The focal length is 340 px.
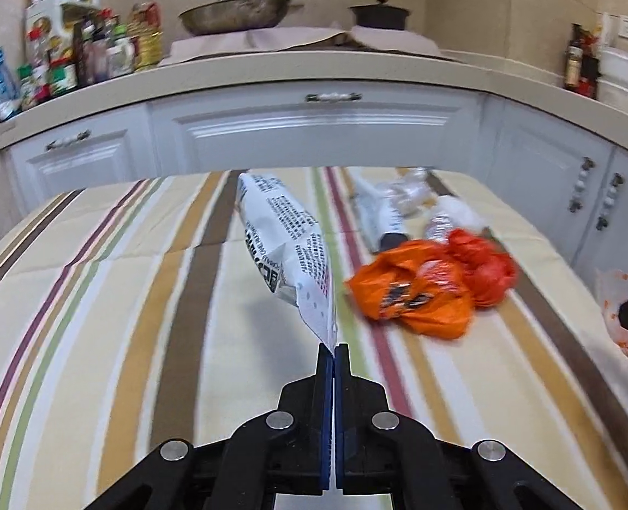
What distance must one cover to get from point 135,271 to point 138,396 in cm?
14.5

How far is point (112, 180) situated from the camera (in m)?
0.639

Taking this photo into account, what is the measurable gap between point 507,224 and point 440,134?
0.499m

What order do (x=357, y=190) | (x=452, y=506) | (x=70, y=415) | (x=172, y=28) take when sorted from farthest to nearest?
(x=172, y=28)
(x=357, y=190)
(x=70, y=415)
(x=452, y=506)

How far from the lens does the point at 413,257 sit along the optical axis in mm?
224

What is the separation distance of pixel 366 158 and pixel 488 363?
64.5 centimetres

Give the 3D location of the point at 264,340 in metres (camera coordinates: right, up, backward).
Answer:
(-0.034, -0.058, -0.224)

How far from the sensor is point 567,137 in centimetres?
50.8

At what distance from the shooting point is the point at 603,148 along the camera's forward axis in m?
0.424

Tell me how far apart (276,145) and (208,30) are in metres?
0.398

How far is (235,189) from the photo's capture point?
1.445 feet

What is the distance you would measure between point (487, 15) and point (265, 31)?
2.198 feet

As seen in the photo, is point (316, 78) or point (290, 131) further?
point (290, 131)

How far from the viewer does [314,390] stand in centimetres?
9.4

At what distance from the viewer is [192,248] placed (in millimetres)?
319

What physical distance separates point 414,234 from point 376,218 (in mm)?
48

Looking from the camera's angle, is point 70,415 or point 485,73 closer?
point 70,415

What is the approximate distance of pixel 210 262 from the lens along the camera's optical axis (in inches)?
11.85

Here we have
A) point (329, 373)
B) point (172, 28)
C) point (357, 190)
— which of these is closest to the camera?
point (329, 373)

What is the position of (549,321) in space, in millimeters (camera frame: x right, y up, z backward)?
(194, -53, -224)

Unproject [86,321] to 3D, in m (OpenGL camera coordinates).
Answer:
(-0.195, -0.053, -0.236)

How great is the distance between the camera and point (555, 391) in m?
0.170

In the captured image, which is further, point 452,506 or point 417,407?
point 417,407
